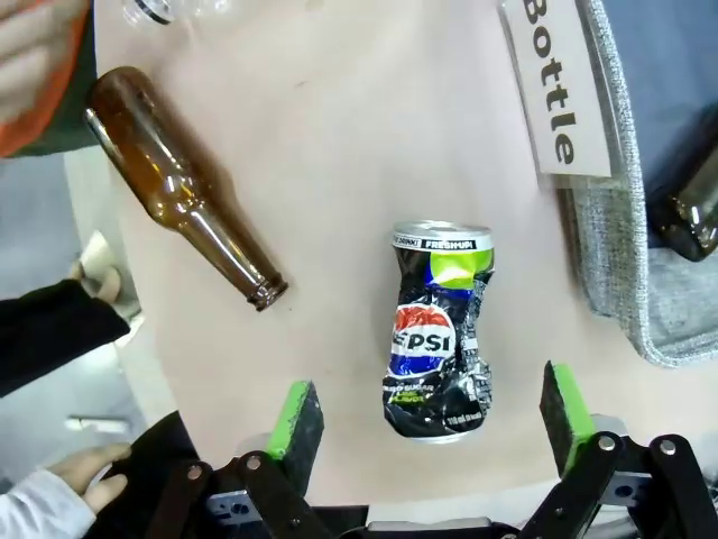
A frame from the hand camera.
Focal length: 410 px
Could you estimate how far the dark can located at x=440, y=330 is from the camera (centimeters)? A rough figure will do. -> Depth: 22 cm.
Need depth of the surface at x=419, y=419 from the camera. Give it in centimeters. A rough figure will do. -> About 22 cm.
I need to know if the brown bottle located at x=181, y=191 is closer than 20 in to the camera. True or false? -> True
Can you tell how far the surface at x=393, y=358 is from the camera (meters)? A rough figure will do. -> The surface at x=393, y=358 sits about 0.23 m away.
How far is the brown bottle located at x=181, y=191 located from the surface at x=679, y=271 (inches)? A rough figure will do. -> Best guess: 12 in.
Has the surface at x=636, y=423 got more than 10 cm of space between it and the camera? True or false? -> True
